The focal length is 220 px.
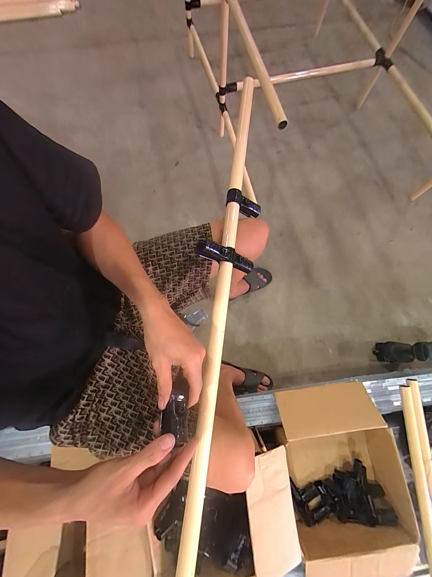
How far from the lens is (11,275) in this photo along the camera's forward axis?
227 millimetres

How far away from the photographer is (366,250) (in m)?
0.970

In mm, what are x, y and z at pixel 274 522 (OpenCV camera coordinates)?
(146, 583, 518)

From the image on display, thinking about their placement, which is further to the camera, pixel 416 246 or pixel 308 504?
pixel 416 246

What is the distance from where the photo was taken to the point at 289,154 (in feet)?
3.671

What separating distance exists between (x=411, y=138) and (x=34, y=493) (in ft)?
6.059

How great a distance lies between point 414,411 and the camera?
0.616 meters

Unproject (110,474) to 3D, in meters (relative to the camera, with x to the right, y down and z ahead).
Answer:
(-0.120, 0.212, 0.243)

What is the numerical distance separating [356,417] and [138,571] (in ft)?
2.267

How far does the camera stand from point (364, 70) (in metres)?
1.190

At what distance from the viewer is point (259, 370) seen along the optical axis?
0.846 metres

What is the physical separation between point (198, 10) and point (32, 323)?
1655mm

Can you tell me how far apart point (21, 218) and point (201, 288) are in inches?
13.61

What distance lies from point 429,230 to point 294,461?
3.869ft

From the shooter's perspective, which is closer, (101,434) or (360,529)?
(101,434)

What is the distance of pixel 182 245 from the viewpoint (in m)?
0.457

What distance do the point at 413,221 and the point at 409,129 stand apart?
0.537 meters

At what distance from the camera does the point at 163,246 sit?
1.499ft

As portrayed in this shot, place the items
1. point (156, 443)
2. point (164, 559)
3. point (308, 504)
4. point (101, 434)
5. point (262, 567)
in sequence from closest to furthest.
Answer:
1. point (156, 443)
2. point (101, 434)
3. point (262, 567)
4. point (164, 559)
5. point (308, 504)

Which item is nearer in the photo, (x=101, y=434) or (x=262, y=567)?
(x=101, y=434)

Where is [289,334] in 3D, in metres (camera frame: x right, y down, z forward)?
(0.309, 0.192, 0.891)

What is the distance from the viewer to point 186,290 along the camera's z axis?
0.516m

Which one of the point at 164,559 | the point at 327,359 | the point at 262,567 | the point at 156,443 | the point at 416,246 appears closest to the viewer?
the point at 156,443
